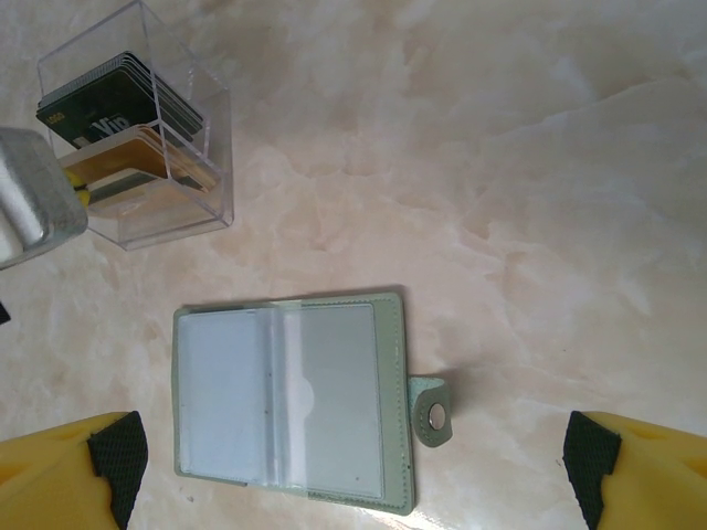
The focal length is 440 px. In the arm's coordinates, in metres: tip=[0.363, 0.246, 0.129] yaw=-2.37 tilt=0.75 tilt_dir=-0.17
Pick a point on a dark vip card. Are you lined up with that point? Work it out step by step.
Dark vip card: at (112, 98)
Where the gripper would land if it went straight down: (479, 379)
Gap right in the picture ≈ -0.185 m
Gap up in the picture ≈ 0.154 m
Picture right, in the arm's axes = (cos(yaw), sin(yaw)) = (cos(-2.37), sin(-2.37)) = (-0.717, -0.697)
Picture up, in the arm's axes = (-sin(yaw), cos(yaw)) = (0.697, -0.717)
Move = gap right × picture right + gap up × picture up = -0.185 × (-0.717, -0.697) + 0.154 × (0.697, -0.717) = (0.240, 0.019) m
New position = tip + move = (0.363, 0.246) + (0.240, 0.019) = (0.603, 0.265) m
Length of the move = √(0.240² + 0.019²) = 0.241 m
Lined up (within 0.02 m)? 0.241 ≥ 0.02, so no
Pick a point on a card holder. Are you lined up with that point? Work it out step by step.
Card holder: at (295, 398)
Where the gripper would land if it went straight down: (479, 379)
Gap right in the picture ≈ -0.097 m
Gap up in the picture ≈ -0.013 m
Picture right, in the arm's axes = (cos(yaw), sin(yaw)) = (cos(-2.37), sin(-2.37)) = (-0.717, -0.697)
Picture up, in the arm's axes = (-sin(yaw), cos(yaw)) = (0.697, -0.717)
Move = gap right × picture right + gap up × picture up = -0.097 × (-0.717, -0.697) + (-0.013) × (0.697, -0.717) = (0.060, 0.077) m
New position = tip + move = (0.363, 0.246) + (0.060, 0.077) = (0.423, 0.323) m
Length of the move = √(0.060² + 0.077²) = 0.098 m
Lined up (within 0.02 m)? 0.098 ≥ 0.02, so no
